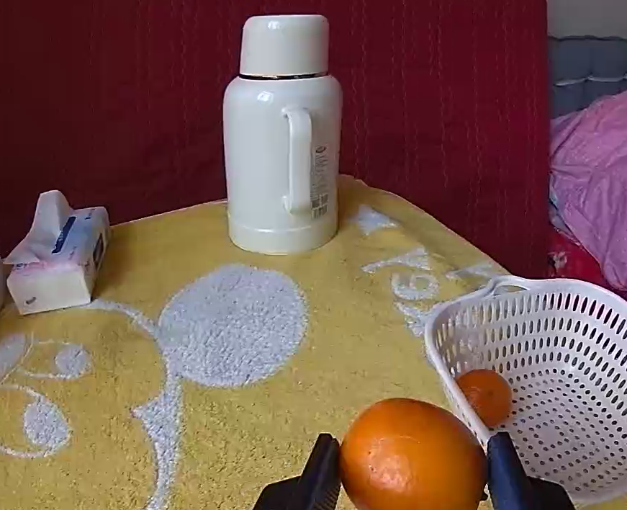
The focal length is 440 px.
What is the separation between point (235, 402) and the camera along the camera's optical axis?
296 mm

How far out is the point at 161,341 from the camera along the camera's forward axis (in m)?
0.348

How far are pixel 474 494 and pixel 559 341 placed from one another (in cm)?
25.3

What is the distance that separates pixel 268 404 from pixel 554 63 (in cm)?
151.6

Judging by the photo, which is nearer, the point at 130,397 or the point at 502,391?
the point at 502,391

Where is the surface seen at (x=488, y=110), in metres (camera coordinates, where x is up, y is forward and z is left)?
(0.398, 1.068, -0.438)

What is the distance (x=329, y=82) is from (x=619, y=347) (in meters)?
0.352

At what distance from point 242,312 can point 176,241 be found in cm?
16.6

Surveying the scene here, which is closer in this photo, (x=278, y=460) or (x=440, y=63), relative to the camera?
(x=278, y=460)

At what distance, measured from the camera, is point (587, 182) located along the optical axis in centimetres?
115.5

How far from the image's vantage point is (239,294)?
40.1 centimetres

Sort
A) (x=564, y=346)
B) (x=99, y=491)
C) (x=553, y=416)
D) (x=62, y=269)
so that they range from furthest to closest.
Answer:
(x=62, y=269) → (x=564, y=346) → (x=553, y=416) → (x=99, y=491)

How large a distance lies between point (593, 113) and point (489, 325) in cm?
140.7

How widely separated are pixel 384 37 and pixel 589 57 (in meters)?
0.942

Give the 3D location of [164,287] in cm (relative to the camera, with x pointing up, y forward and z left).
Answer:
(-2.7, 42.1, 14.8)

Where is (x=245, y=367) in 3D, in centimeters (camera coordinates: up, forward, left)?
(-8.3, 32.5, 5.3)

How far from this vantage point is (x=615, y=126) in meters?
1.189

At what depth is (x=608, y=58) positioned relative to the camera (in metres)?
1.341

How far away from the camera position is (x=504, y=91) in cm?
106.6

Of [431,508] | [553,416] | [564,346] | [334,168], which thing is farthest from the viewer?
[334,168]

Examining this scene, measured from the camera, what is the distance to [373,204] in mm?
562

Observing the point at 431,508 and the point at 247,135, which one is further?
the point at 247,135
